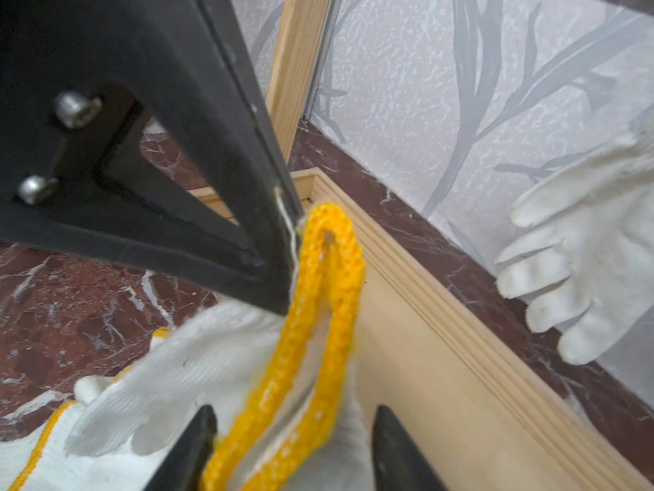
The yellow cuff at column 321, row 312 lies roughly 1.6 inches from the fingertips.
